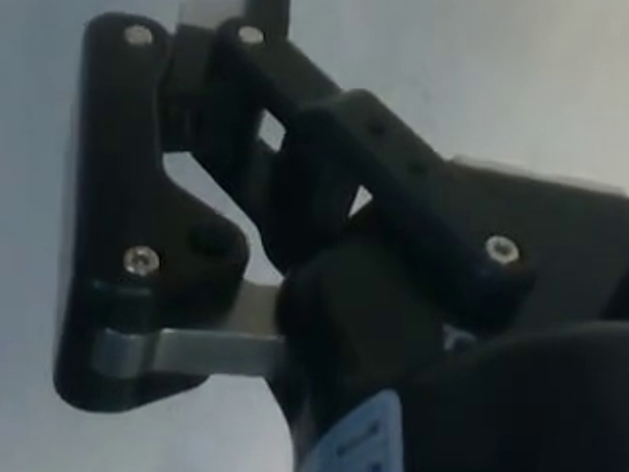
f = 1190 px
Query: how much behind the surface at <372, 437> is the surface at <307, 32>
Result: 0.227 metres
Query: How far into the scene is the surface at <346, 315>, counting from the camera?
Result: 0.137 metres
Query: What distance separates the surface at <474, 270> from the camera?
Result: 0.137 metres
Query: Find the depth of the surface at <142, 248>.
Result: 0.145 metres
Query: Distance, the surface at <142, 248> to the surface at <372, 437>?
Result: 0.041 metres
Query: Tell me the distance between the camera and the surface at <576, 120>.
Result: 0.365 metres
